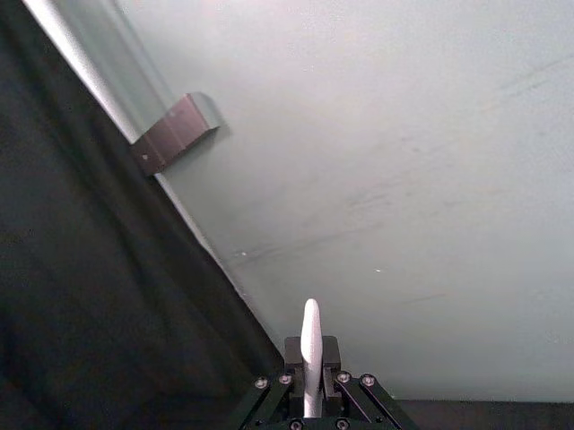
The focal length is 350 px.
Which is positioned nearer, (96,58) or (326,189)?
(326,189)

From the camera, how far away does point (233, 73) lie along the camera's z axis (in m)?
0.704

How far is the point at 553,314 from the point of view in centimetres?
63.3

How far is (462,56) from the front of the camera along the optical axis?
1.721 ft

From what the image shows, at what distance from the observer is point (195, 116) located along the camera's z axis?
74.2cm

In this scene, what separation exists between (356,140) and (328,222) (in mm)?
193

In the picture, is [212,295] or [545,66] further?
[212,295]

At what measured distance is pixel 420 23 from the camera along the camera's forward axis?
1.740ft

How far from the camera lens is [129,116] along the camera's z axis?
0.870 metres

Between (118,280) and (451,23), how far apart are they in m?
0.862

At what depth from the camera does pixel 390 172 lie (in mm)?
652

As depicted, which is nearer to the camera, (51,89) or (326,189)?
(326,189)

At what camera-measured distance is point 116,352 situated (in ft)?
2.759

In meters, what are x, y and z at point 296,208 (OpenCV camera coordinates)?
(0.022, -0.017, 0.783)

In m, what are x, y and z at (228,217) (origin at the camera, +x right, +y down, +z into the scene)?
(-0.146, 0.004, 0.889)

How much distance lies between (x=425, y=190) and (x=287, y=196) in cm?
28.8

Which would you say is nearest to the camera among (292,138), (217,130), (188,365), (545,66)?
(545,66)

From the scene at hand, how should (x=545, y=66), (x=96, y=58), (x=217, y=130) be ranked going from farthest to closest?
(x=96, y=58), (x=217, y=130), (x=545, y=66)

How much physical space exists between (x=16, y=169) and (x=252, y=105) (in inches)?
21.06

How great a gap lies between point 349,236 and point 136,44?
62.9cm

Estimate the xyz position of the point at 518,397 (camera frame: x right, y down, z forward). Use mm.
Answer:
(491, 384, 739)

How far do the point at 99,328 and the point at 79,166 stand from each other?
1.274 feet

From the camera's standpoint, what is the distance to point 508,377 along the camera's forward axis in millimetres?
733
